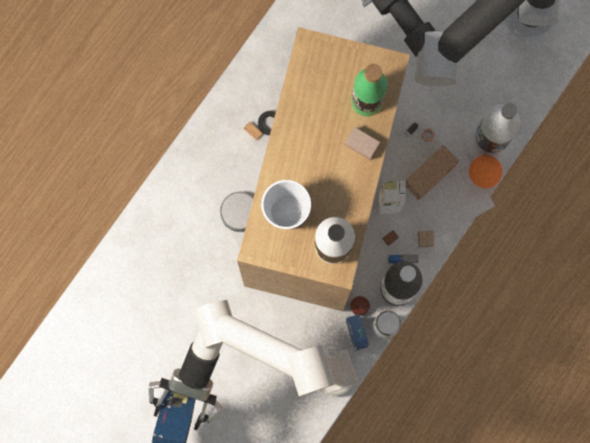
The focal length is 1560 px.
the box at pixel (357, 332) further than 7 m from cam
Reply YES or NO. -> NO.
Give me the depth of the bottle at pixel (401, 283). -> 3.14 m.
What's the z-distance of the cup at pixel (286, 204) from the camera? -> 2.91 m.
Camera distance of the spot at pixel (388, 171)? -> 3.41 m.
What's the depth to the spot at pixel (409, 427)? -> 3.96 m.
